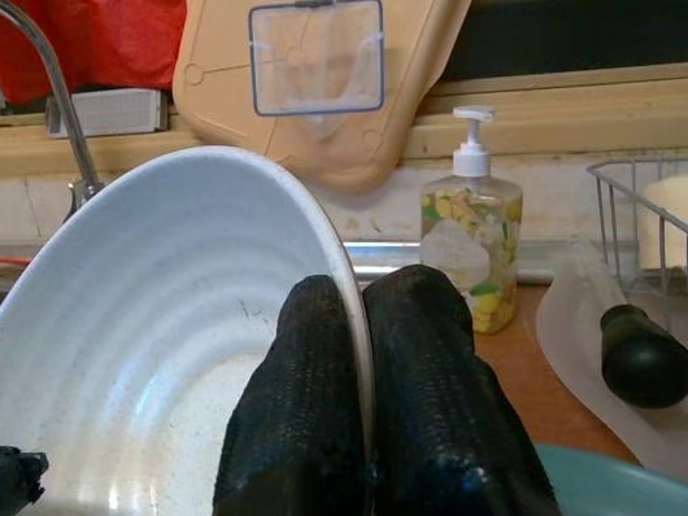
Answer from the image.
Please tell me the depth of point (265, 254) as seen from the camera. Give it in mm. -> Estimated at 154 millimetres.
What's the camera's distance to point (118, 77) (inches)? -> About 24.7 inches.
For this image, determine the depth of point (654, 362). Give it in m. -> I'd estimate 0.305 metres.
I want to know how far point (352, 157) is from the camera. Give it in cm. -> 54.3 centimetres from the camera.
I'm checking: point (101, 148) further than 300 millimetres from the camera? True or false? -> true
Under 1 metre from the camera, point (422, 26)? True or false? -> true
